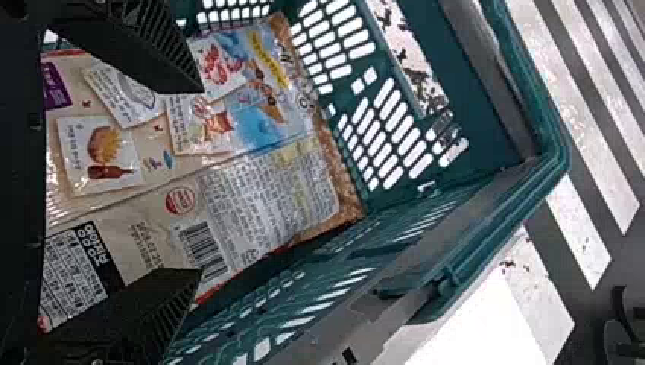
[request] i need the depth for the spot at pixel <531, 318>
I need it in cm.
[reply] I'd say 148.6 centimeters.
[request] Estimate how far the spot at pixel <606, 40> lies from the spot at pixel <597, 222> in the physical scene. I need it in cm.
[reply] About 195.4 centimeters apart.
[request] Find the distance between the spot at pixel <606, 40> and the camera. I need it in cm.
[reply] I'd estimate 291.7 centimeters.
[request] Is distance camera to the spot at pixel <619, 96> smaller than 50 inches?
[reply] no
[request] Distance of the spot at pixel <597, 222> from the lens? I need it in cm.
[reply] The spot at pixel <597, 222> sits about 201.0 centimeters away.
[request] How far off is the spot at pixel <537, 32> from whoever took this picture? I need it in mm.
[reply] 2287 millimeters, roughly.
